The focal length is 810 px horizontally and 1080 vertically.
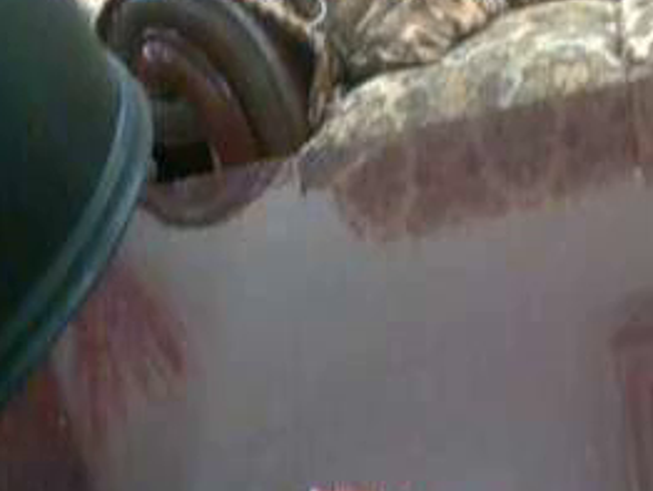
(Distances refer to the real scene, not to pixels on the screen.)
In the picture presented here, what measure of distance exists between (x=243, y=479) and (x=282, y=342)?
134 millimetres

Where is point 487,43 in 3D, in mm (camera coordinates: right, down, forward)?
(294, -275, 1456)

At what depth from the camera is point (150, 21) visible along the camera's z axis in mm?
1443

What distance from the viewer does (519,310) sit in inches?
19.60

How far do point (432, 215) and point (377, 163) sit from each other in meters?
0.191

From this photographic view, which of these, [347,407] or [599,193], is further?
[599,193]

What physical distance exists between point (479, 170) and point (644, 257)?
0.255 meters

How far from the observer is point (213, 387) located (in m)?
0.541

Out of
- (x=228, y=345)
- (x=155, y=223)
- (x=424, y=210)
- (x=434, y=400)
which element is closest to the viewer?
(x=434, y=400)

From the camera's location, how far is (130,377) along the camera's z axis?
1.957 ft

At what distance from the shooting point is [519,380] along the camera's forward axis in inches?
17.06

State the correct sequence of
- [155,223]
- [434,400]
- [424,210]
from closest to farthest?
[434,400], [424,210], [155,223]

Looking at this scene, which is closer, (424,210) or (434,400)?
(434,400)

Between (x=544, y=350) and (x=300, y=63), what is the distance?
104.9cm

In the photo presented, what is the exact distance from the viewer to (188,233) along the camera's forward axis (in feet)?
2.733

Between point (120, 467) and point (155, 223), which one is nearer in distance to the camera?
point (120, 467)

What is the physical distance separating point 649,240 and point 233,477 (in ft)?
0.962

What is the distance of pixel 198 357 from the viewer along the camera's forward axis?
0.587 meters

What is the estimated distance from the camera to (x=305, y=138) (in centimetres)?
142.4

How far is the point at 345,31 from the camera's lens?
1.505 metres

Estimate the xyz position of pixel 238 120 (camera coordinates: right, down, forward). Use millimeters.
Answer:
(-142, -158, 1436)

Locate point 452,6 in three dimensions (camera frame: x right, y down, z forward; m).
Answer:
(0.244, -0.342, 1.546)

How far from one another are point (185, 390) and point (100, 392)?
0.238 ft
